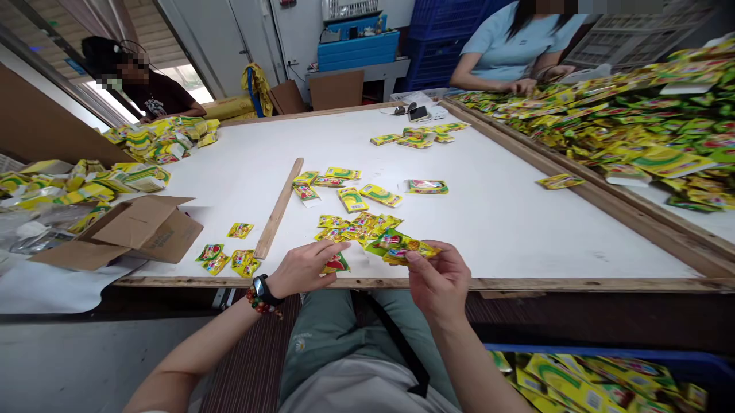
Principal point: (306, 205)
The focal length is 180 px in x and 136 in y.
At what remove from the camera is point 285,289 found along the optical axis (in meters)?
0.278

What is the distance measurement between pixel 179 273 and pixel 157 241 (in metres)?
0.116

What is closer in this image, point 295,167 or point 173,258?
point 173,258

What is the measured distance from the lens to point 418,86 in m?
2.034

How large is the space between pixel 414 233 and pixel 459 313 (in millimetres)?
256

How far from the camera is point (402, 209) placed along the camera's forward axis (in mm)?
479

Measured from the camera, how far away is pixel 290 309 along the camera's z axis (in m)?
0.418

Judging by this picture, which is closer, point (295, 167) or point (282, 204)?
point (282, 204)

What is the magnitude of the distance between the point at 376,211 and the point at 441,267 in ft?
0.878

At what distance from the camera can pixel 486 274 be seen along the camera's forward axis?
356 mm

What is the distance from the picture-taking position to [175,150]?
84.3 cm

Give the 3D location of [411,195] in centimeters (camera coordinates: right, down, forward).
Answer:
(29.6, -3.9, 50.4)

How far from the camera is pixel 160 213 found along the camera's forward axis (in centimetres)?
41.0

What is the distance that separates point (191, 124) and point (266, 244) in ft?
3.072

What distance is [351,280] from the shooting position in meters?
0.348

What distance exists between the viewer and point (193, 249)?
49.2cm

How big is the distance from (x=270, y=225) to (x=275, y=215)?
0.152 ft

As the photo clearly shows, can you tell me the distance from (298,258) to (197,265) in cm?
31.3

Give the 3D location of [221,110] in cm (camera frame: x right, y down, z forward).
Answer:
(-90.2, -135.6, 190.5)

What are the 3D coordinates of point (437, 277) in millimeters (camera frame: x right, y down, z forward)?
(152, 108, 206)
